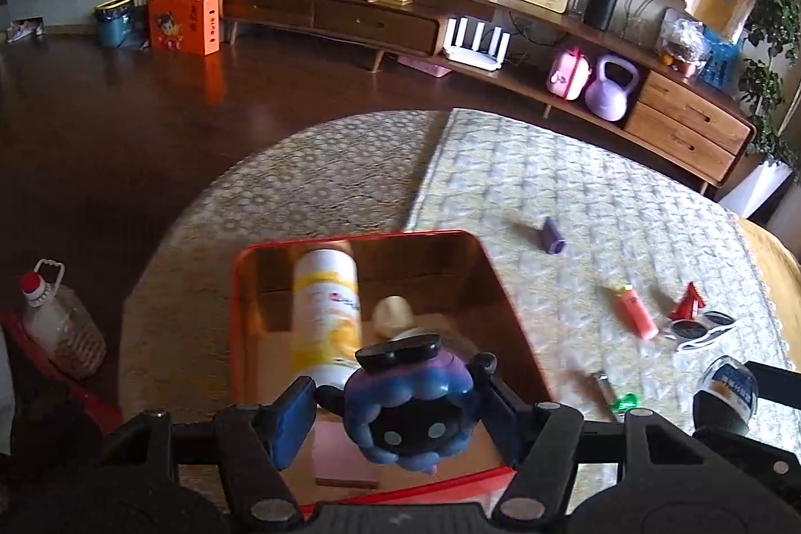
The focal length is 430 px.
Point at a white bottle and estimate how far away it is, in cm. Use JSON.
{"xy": [325, 282], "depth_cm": 28.9}
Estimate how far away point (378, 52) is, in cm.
170.6
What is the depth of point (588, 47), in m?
1.42
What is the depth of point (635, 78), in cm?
133.1
